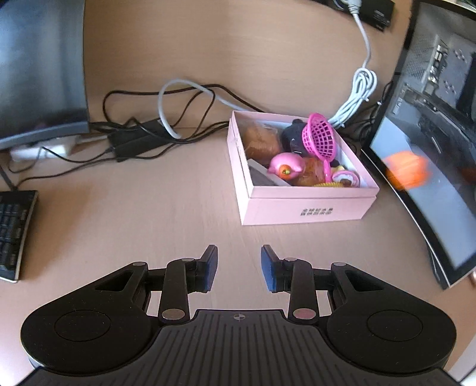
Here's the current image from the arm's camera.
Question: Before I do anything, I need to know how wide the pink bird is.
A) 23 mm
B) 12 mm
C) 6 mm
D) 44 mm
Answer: D)

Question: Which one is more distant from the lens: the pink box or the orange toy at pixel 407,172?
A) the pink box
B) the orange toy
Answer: B)

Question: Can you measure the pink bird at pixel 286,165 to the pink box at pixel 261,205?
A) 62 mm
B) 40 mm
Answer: A)

